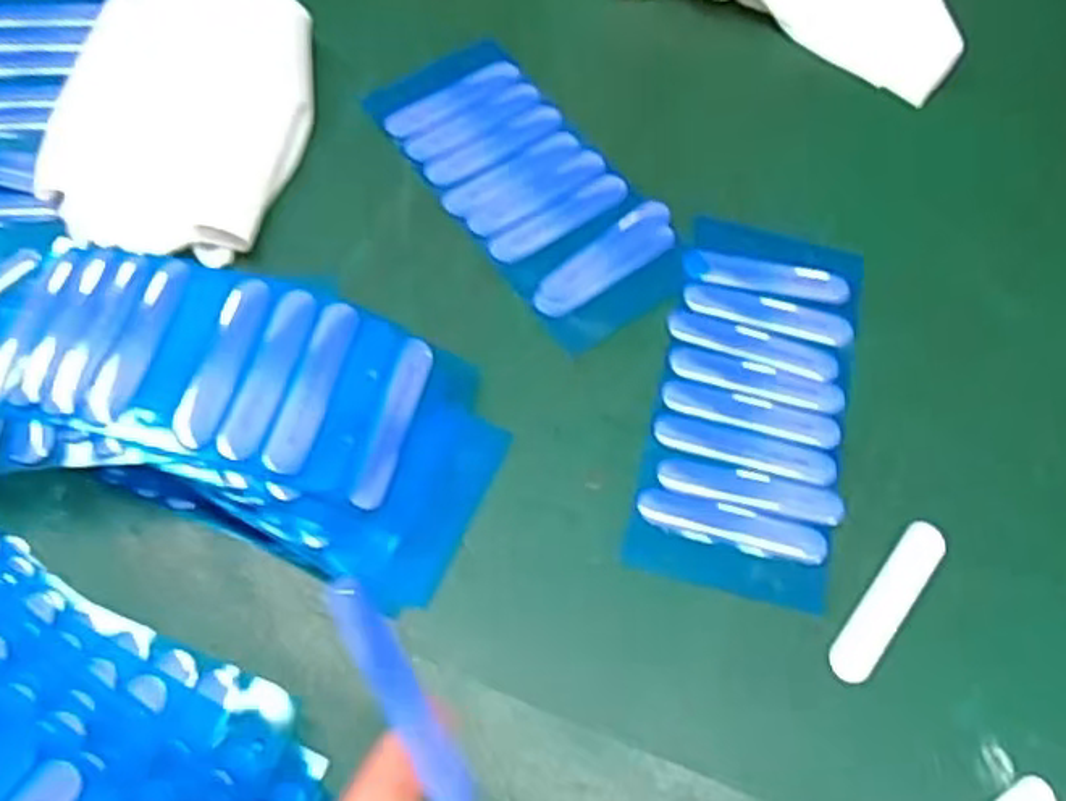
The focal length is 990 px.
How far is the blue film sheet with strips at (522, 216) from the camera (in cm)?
32.1
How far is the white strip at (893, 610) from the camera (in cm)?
26.4
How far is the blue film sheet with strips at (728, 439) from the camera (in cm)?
29.1
